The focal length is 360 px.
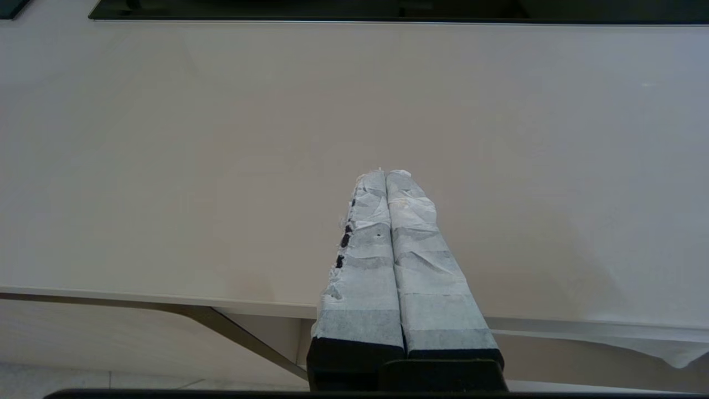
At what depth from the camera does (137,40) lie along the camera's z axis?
35.3 centimetres

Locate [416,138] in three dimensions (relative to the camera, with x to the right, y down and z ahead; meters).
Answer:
(0.047, -0.051, 0.280)

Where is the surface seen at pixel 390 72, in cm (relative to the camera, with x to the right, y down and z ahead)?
(3.1, -11.6, 31.8)

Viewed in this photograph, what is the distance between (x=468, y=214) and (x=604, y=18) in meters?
0.28

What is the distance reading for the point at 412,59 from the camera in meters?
0.33

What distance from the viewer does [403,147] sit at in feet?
0.91

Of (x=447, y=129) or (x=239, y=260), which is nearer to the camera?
(x=239, y=260)

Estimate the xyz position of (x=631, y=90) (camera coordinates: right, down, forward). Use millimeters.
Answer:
(233, -96, 299)

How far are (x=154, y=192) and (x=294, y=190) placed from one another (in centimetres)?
10.3

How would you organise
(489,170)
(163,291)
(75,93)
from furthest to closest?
(75,93) > (489,170) > (163,291)

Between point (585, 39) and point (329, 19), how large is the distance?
0.25m

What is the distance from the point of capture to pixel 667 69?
311 mm

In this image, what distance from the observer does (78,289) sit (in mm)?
224

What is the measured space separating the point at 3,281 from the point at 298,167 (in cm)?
20.3

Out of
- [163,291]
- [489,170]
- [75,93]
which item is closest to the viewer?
[163,291]

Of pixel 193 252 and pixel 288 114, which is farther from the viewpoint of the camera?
pixel 288 114

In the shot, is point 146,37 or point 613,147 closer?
point 613,147

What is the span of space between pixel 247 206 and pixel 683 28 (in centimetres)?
43.2

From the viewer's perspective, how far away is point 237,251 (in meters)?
0.23

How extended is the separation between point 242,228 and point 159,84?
0.578 ft

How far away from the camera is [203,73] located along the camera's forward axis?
32.6cm

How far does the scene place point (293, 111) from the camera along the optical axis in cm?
29.9

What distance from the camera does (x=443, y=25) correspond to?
35.1 cm
